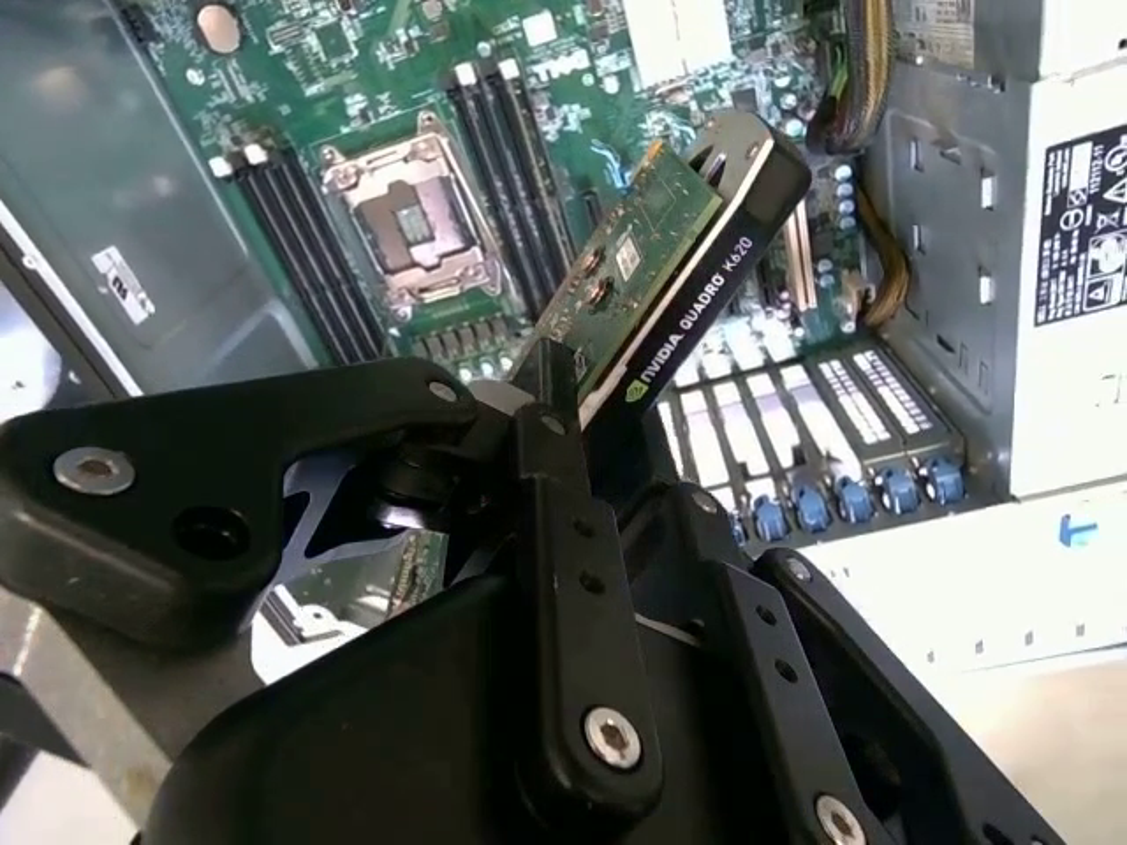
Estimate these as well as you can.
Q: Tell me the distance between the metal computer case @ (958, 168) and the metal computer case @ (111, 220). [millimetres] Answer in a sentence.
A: I'd say 342 mm.
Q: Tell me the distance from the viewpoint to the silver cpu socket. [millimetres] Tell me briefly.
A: 372 mm or so.
